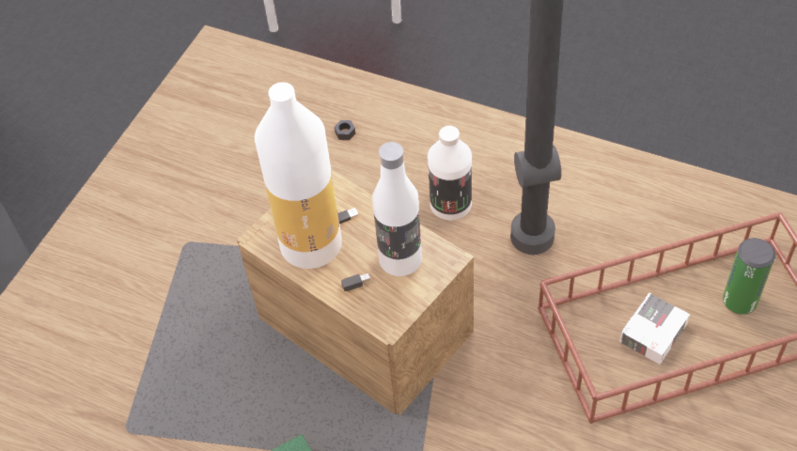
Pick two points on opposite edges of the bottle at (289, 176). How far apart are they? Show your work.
Actual size ≈ 8.5 cm
Edge pixels: (265, 182), (330, 168)
Apparent size = √((330 - 265)² + (182 - 168)²) = 66 px
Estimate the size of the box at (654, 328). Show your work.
Actual size ≈ 7.0 cm
Edge pixels: (635, 315), (674, 341)
Apparent size = √((674 - 635)² + (341 - 315)²) = 47 px
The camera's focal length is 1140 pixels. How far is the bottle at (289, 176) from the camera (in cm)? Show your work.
Depth = focal length × actual size / apparent size = 1140 × 8.5 / 66 = 146.8 cm
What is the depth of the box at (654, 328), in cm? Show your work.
Depth = focal length × actual size / apparent size = 1140 × 7.0 / 47 = 169.8 cm
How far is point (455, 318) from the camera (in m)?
1.643
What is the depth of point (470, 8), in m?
3.504
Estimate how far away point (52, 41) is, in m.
3.514
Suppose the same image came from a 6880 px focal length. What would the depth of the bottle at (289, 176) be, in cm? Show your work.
Depth = focal length × actual size / apparent size = 6880 × 8.5 / 66 = 886.1 cm
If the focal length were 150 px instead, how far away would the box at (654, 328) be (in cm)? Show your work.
Depth = focal length × actual size / apparent size = 150 × 7.0 / 47 = 22.3 cm
